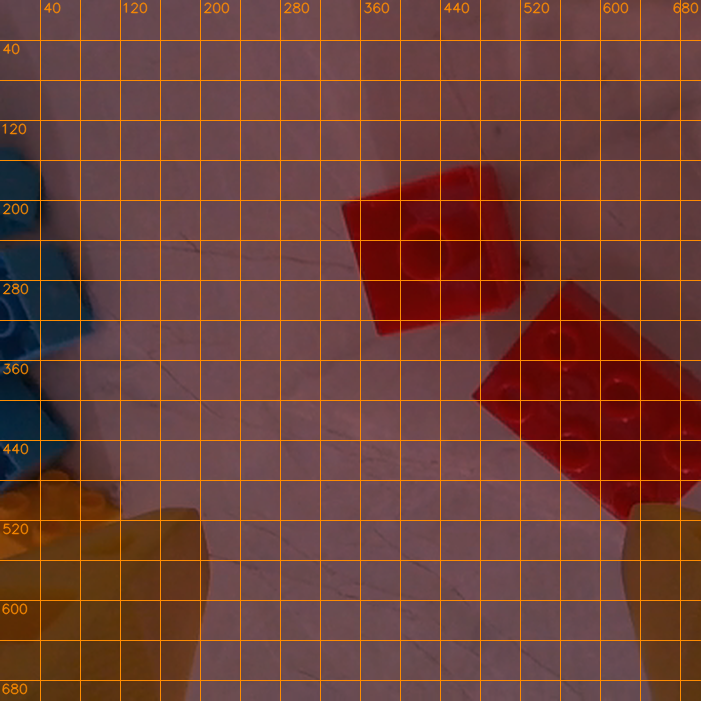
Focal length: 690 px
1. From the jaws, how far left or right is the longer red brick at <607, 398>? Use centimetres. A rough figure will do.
Right by 4 cm.
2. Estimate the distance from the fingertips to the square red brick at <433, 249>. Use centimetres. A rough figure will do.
7 cm.
